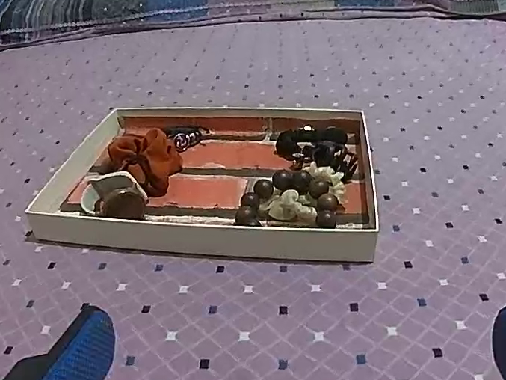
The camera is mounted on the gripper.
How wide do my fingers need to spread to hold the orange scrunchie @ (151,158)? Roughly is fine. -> 0.06 m
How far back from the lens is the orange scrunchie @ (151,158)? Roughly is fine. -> 0.47 m
